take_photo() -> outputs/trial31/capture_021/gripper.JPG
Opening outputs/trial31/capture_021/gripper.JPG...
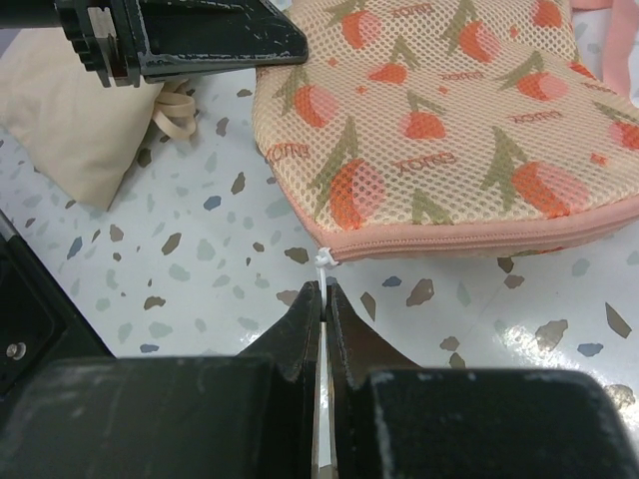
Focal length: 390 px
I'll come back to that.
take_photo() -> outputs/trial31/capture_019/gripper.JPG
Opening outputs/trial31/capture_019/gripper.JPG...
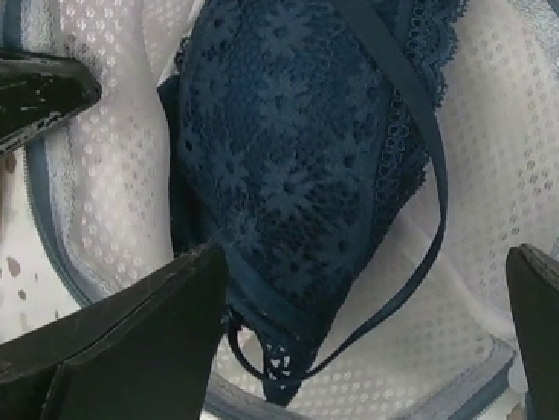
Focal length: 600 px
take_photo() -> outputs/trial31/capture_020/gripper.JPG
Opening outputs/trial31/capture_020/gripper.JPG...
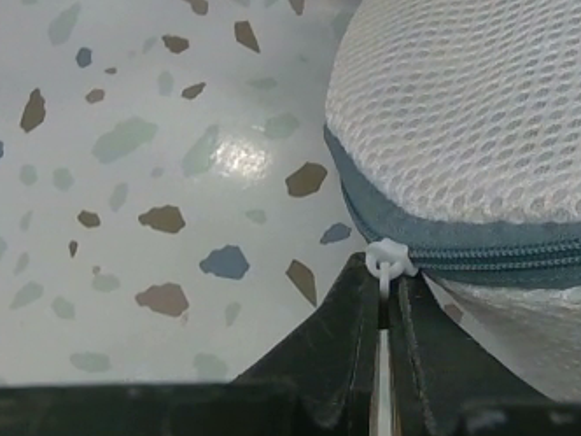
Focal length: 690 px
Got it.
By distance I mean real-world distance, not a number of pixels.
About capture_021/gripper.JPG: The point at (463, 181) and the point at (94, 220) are 32.5 centimetres apart.
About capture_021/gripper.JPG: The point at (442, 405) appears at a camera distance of 3.2 centimetres.
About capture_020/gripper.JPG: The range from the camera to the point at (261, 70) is 27.7 centimetres.
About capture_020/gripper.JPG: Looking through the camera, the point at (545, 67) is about 14.1 centimetres away.
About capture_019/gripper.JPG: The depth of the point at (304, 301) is 16.3 centimetres.
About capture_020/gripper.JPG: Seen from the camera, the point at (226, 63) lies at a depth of 28.2 centimetres.
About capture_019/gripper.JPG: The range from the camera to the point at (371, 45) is 15.0 centimetres.
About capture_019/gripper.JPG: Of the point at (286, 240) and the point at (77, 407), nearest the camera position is the point at (77, 407).
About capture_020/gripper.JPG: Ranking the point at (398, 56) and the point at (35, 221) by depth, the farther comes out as the point at (35, 221).
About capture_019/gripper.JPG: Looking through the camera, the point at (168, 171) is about 18.9 centimetres away.
